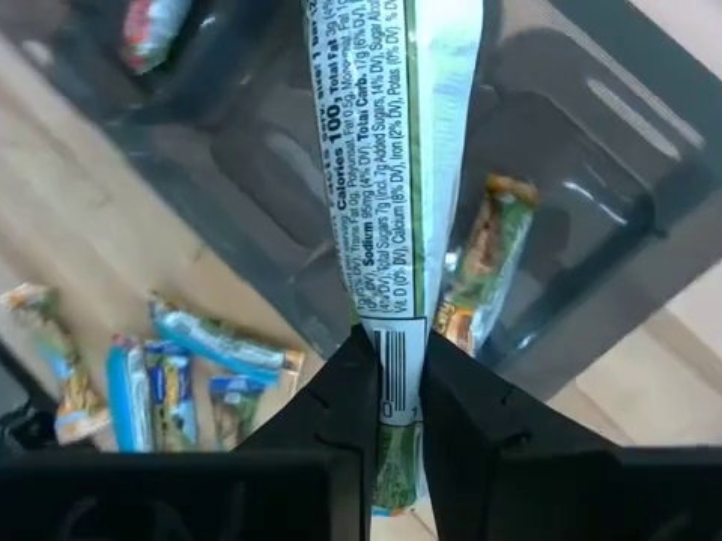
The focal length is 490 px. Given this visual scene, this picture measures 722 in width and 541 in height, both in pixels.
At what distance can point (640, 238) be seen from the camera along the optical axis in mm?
295

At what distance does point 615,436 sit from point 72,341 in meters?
0.423

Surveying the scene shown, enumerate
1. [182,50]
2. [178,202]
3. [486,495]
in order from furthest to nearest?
[178,202] → [182,50] → [486,495]

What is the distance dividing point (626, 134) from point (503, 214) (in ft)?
0.287

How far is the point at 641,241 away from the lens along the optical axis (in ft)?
0.966

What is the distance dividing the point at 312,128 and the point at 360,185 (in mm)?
261

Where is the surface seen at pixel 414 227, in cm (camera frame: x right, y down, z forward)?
(1.0, -0.8, 8.9)

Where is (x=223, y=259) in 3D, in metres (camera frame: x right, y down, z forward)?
(-0.104, -0.009, 0.369)

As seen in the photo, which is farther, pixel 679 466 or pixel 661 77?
pixel 661 77

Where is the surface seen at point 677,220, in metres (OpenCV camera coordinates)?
(0.186, -0.030, 0.288)

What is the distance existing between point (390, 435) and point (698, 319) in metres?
0.279

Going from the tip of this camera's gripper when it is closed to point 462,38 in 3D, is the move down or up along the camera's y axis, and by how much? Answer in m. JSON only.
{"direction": "up", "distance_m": 0.062}

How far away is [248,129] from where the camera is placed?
346 mm

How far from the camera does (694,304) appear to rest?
29.3cm

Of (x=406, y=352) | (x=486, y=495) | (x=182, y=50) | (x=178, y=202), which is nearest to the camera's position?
(x=486, y=495)

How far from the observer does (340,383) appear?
0.076 meters

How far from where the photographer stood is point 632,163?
290 millimetres

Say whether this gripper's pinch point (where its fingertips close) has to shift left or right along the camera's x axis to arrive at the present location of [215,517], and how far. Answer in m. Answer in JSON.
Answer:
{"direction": "left", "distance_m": 0.020}

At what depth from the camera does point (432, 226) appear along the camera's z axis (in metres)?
0.090

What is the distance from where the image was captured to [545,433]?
6.2 centimetres

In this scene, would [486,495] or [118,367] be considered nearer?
[486,495]

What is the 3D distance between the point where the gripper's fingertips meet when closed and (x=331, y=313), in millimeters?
246

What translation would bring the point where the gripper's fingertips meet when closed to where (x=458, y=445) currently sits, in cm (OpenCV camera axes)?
(0.5, 0.8, -3.6)

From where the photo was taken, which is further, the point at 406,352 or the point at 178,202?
the point at 178,202

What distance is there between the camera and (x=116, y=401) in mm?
389

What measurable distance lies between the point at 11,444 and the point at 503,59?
1.506ft

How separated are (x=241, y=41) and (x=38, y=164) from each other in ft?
0.714
